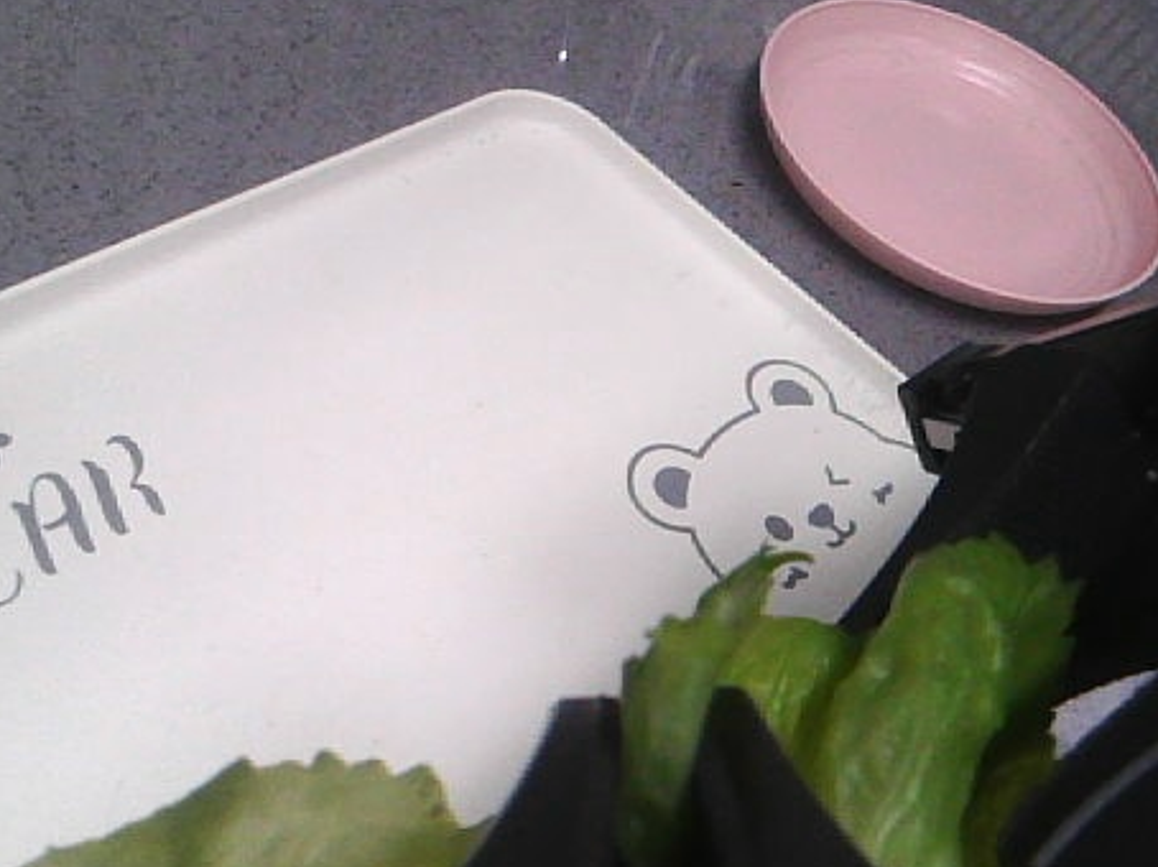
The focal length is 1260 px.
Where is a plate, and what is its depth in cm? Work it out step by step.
Position in the image: (934, 138)
Endpoints: (766, 49), (1154, 270)
Size in pixels = √((1154 − 766)² + (270 − 49)²) = 447 px
Real size ≈ 19.5 cm
Distance = focal length × real size / size in pixels = 1260 × 19.5 / 447 = 55.0 cm
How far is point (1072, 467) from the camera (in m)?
0.18
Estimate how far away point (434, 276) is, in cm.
45.0
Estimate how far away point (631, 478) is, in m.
0.42
